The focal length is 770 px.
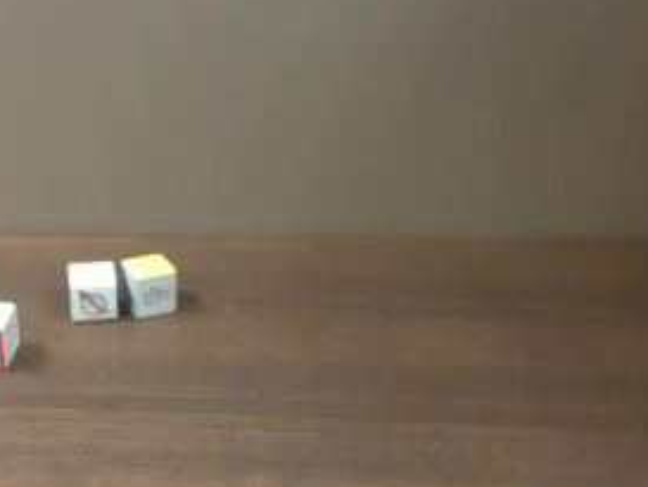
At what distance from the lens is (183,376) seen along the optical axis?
0.444 meters

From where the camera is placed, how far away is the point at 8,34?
53.7 centimetres

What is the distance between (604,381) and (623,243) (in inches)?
9.04

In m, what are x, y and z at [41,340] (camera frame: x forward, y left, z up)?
(0.460, 0.177, -0.061)

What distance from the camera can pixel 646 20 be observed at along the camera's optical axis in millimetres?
630

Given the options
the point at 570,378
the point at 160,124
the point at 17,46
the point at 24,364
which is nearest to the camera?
the point at 24,364

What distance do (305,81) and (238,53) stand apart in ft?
0.183

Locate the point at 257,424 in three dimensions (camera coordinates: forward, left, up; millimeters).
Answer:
(413, 36, -97)

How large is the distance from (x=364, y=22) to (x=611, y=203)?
26.3 cm

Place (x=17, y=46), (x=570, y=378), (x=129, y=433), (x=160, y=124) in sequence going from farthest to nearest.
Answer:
(x=160, y=124)
(x=17, y=46)
(x=570, y=378)
(x=129, y=433)

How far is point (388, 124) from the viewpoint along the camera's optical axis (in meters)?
0.628

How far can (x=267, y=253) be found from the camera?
0.614 m

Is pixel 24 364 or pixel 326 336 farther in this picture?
pixel 326 336

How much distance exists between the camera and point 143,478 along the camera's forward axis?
36.2 cm

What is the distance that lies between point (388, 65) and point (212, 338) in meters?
0.256

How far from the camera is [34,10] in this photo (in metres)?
0.534

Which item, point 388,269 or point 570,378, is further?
point 388,269

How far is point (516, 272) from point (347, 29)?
223 millimetres

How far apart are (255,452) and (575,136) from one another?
1.319ft

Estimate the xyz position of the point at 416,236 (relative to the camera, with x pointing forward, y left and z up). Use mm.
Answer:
(672, -73, 6)

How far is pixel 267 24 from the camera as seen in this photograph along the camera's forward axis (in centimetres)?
57.4

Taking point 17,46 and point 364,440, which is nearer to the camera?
point 364,440

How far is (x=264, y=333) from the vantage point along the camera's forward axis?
1.644ft
